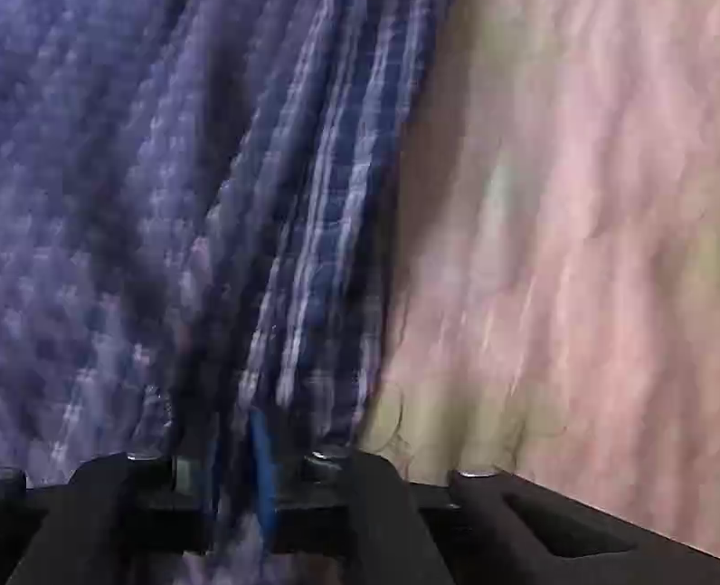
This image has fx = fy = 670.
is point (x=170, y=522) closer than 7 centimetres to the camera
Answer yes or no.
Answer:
no
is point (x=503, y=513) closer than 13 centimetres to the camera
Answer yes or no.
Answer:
yes
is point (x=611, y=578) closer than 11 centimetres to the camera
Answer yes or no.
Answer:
yes
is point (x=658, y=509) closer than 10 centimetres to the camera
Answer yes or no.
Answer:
no
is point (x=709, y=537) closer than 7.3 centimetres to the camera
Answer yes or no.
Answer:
no
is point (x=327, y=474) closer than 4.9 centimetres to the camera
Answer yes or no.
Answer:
no
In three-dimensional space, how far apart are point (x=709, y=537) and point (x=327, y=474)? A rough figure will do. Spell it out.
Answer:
fourteen centimetres
